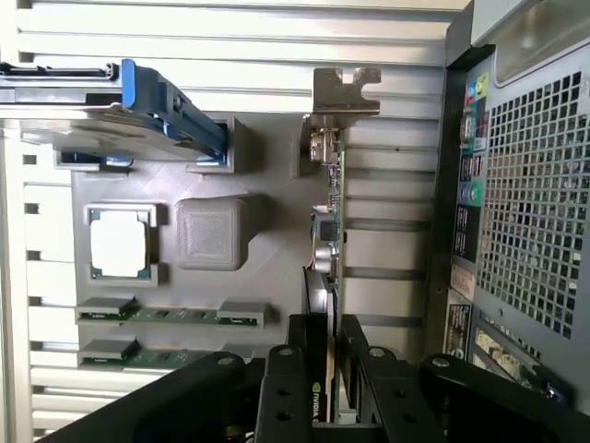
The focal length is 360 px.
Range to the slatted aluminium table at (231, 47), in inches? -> 11.1
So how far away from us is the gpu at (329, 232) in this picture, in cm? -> 15.5
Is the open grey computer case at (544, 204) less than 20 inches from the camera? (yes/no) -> yes
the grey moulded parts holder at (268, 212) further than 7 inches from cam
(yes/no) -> yes
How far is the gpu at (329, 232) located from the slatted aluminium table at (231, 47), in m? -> 0.199
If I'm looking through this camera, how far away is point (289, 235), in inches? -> 11.3
